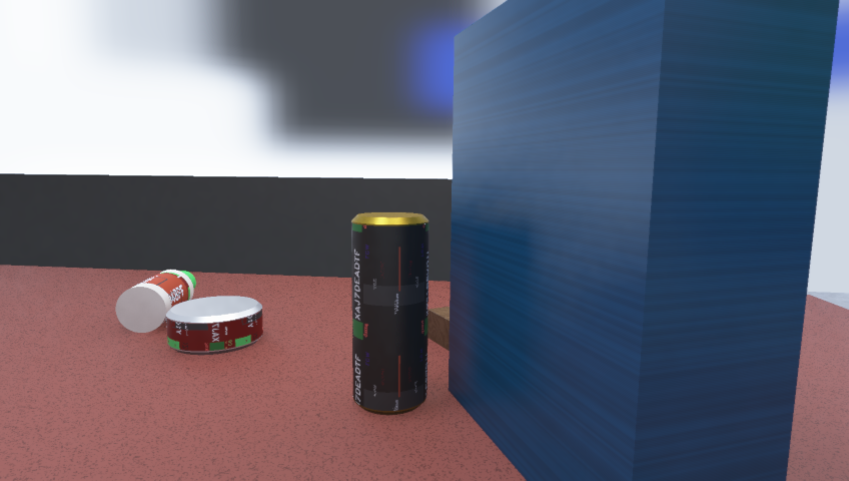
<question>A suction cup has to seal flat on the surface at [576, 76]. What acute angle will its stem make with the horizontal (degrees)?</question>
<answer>0 deg.</answer>
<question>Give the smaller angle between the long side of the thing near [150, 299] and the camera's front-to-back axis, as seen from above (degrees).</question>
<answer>7 deg.</answer>
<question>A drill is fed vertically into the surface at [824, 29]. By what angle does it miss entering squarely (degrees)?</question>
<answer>90 deg.</answer>
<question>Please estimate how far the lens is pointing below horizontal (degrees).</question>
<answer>8 deg.</answer>
